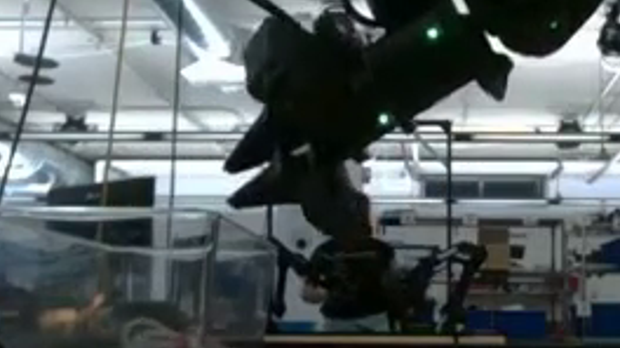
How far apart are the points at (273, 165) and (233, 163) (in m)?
0.06
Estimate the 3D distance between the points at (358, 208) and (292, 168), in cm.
5.6
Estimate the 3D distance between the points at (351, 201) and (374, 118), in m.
0.06
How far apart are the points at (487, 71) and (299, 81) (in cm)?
11.6
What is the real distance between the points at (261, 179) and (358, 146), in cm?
7.1
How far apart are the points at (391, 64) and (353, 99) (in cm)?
3.3
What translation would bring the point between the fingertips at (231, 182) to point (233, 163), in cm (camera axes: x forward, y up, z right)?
0.7, 1.5, 0.0
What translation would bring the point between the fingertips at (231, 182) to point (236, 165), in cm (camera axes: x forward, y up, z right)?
1.0, 1.3, 0.1
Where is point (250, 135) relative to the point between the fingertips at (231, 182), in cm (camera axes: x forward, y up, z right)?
-0.8, 3.4, 1.6
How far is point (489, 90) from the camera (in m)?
0.48
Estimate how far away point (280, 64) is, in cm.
45.9
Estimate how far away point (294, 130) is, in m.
0.57
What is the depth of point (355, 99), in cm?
49.5
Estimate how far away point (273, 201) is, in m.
0.56
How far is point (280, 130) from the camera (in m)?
0.57
